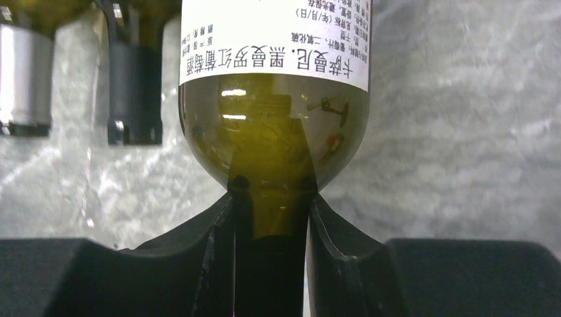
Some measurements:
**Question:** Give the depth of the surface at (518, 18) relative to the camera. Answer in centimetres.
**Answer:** roughly 14.8 cm

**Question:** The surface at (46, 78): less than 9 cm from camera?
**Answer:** no

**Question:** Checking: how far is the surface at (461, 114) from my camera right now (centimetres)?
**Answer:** roughly 15.5 cm

